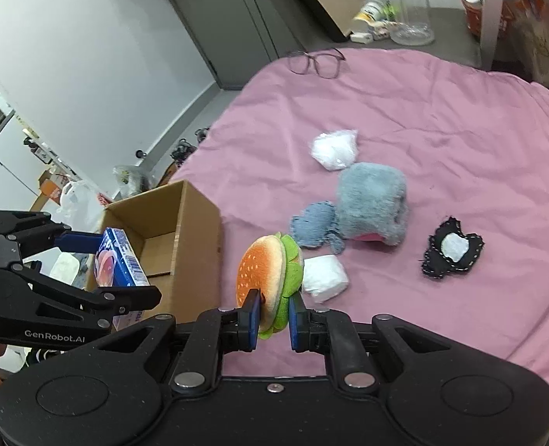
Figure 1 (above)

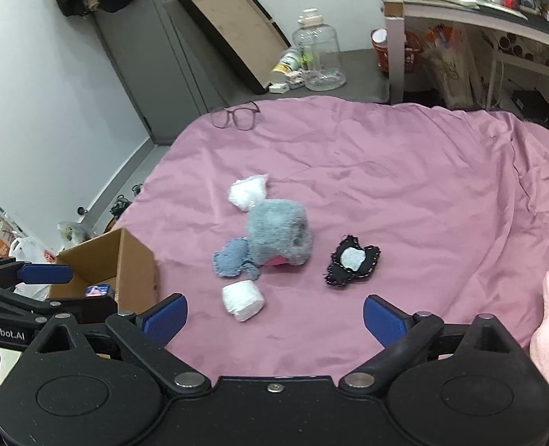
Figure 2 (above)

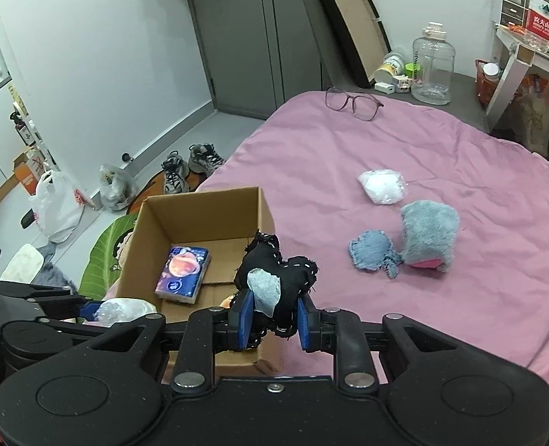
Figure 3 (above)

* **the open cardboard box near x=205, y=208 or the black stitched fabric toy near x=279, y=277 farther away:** open cardboard box
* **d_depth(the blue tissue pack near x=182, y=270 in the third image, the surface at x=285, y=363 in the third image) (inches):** 2.3
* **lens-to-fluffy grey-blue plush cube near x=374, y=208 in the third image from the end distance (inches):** 9.9
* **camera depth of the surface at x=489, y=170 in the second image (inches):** 14.8
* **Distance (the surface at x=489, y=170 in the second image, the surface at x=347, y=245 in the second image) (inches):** 11.4
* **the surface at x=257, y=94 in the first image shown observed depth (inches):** 21.9
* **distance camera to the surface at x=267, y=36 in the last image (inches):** 45.9
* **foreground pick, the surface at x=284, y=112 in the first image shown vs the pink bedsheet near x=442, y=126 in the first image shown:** pink bedsheet near x=442, y=126 in the first image shown
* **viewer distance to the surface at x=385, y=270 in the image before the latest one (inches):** 12.9
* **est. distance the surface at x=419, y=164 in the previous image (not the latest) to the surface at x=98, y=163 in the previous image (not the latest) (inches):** 61.2
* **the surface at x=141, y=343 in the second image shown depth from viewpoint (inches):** 2.7
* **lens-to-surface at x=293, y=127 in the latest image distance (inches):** 22.4
